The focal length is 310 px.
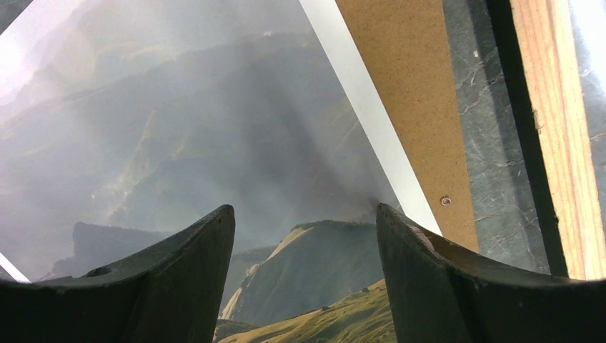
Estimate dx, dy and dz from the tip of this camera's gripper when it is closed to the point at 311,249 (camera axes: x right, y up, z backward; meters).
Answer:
(0.004, -0.025, -0.025)

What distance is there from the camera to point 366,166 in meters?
0.148

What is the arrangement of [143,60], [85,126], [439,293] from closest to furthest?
[439,293]
[143,60]
[85,126]

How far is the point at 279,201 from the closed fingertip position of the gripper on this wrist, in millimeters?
21

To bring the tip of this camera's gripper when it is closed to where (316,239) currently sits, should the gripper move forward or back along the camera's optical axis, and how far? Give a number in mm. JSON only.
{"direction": "forward", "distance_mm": 22}

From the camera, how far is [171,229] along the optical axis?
18.9 centimetres

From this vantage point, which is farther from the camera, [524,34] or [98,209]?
[98,209]

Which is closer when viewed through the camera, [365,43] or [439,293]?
[439,293]

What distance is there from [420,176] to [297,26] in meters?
0.086

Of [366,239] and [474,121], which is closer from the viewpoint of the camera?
[474,121]

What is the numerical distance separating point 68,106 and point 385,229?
17.4 centimetres

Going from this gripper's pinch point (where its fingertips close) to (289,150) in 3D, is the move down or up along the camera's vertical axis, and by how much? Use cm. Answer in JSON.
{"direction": "up", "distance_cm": 2.9}

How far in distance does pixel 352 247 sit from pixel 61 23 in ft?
0.594

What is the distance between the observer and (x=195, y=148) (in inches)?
6.34

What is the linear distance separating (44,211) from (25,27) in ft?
0.381

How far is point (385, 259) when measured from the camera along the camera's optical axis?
5.11 inches

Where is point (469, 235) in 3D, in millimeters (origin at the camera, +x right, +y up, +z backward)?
(80, -31, -153)

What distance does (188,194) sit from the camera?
0.175 metres

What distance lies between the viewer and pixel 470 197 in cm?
14.4

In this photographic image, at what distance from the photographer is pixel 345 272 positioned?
0.580ft

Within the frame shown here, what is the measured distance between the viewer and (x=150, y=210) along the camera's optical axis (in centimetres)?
18.5

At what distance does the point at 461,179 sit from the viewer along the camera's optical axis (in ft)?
0.464

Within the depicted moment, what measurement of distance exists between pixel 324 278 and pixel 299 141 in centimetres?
8.5

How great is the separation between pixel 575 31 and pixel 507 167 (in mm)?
56

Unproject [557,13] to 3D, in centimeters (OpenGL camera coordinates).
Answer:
(8.9, 5.7, -10.9)

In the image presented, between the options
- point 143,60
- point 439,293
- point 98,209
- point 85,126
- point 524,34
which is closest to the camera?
point 439,293

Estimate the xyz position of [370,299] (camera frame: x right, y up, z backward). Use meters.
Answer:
(0.037, -0.074, -0.180)
